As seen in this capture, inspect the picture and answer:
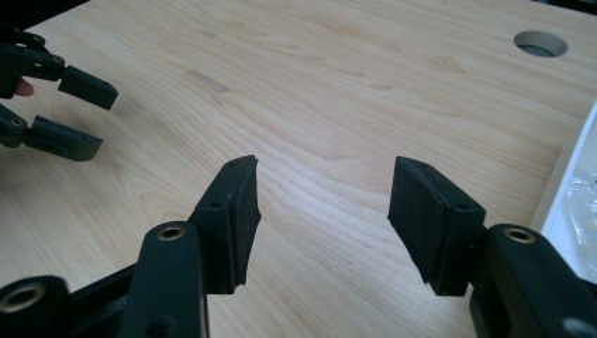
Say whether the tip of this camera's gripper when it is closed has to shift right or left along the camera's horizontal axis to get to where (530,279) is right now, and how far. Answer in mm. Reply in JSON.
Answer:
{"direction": "right", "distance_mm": 34}

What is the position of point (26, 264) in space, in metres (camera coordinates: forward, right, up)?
(0.215, -0.192, -0.067)

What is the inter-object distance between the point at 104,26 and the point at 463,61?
44.4cm

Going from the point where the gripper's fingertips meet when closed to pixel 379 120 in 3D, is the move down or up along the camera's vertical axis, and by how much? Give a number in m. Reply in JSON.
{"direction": "up", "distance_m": 0.052}

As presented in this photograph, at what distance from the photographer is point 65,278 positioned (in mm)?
207

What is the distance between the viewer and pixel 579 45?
1.022ft

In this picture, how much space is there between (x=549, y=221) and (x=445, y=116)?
0.448ft

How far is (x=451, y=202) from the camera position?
0.075 m

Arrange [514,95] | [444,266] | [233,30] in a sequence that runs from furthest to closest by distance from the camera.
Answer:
[233,30]
[514,95]
[444,266]

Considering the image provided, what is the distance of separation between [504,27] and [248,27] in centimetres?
29.4

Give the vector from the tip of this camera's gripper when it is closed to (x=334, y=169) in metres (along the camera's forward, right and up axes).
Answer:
(0.130, 0.020, 0.008)

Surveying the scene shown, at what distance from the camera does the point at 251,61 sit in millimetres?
334

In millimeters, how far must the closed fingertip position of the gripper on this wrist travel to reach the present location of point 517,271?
64

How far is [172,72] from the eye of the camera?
1.096ft

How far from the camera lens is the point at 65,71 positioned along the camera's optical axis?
0.814 feet

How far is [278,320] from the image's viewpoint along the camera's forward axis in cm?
18.1

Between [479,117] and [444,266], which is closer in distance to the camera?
[444,266]

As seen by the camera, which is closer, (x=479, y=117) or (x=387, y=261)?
(x=387, y=261)

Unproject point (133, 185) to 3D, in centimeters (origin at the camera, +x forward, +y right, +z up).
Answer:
(24.8, -13.3, -1.2)

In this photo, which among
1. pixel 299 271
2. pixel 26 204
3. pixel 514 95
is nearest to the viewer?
pixel 299 271

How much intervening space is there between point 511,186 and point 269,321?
19.5cm

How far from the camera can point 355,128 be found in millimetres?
265

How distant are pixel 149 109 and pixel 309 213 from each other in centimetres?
19.6

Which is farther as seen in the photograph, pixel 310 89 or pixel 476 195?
pixel 310 89

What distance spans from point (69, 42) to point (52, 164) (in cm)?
21.1

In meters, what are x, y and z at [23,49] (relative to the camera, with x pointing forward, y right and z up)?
(0.228, -0.206, 0.090)

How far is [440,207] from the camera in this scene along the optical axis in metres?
0.077
